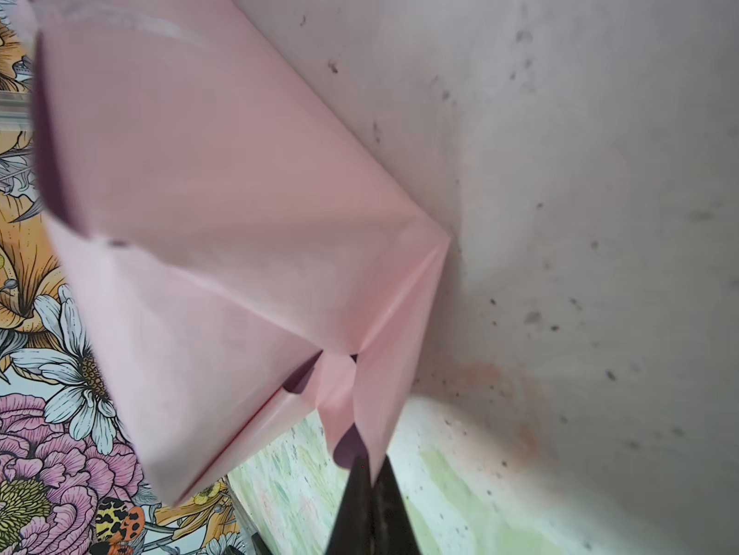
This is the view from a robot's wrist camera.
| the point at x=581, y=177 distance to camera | 6 cm. |
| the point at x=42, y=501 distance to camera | 51 cm. |
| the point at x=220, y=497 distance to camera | 66 cm. |
